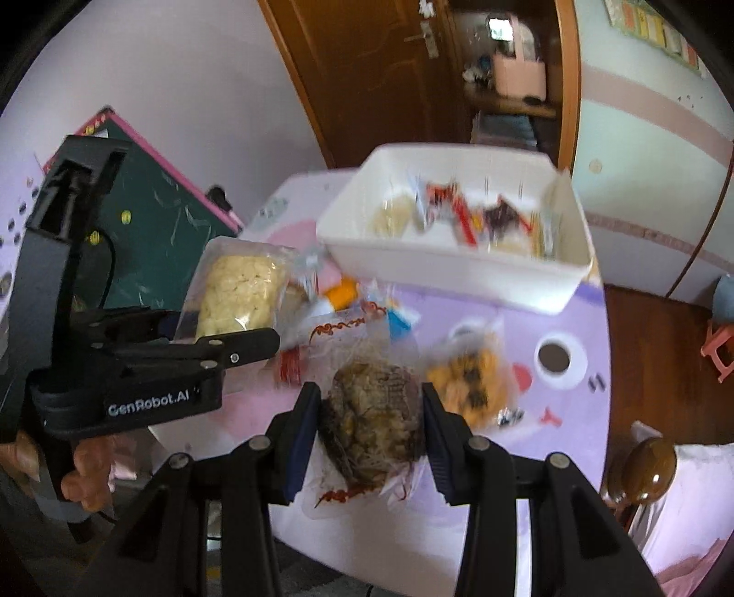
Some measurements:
less depth (the spot at column 330, row 454 vs the spot at column 489, row 406) ... the spot at column 330, row 454
sensor-to-spot at column 409, row 382 distance ... 11 cm
the spot at column 307, row 348 or the spot at column 509, row 165 farther away ... the spot at column 509, row 165
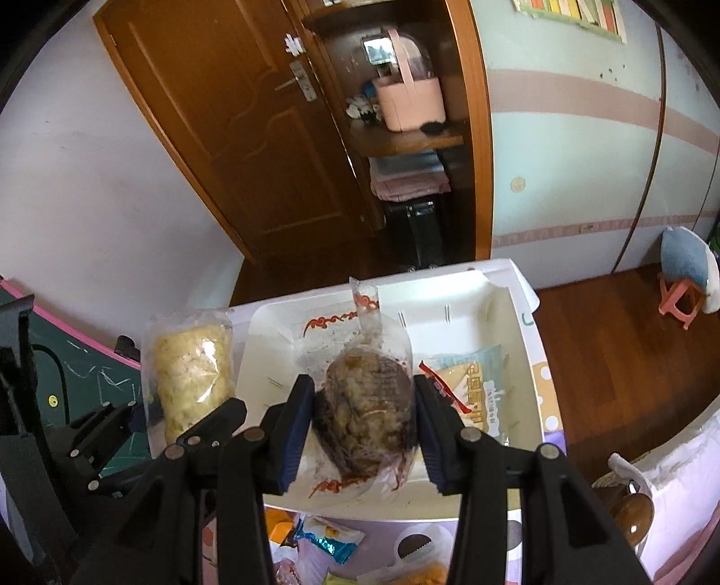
less depth (the spot at column 326, row 534 vs the spot at column 472, row 189) ... the spot at column 326, row 534
sensor-to-spot at column 589, row 387 distance ... 76 cm
the spot at column 253, row 223 or the spot at column 404, row 136 farther away ... the spot at column 253, row 223
